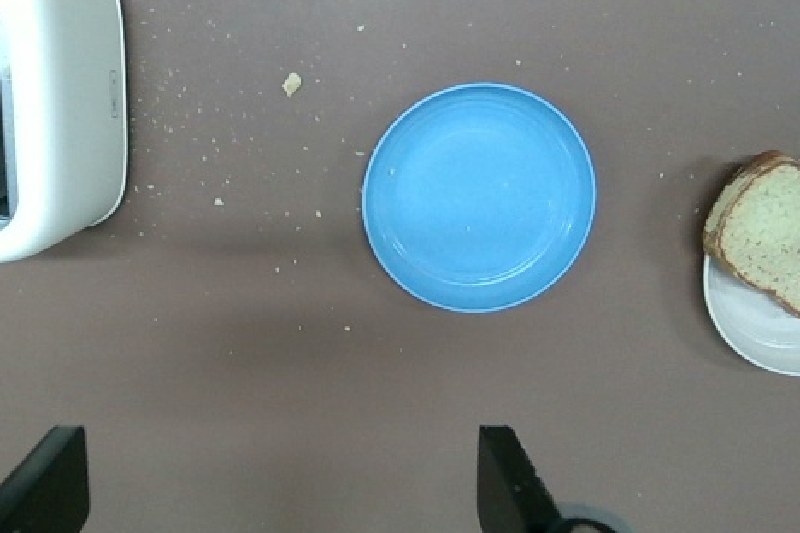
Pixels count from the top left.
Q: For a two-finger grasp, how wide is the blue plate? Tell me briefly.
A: Just about 19.8 cm.
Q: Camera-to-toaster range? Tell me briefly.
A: About 40.6 cm from the camera.
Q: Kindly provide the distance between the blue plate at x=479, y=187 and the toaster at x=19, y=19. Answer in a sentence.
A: The distance is about 37.9 cm.
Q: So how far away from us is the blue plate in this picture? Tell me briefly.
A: About 57.8 cm from the camera.
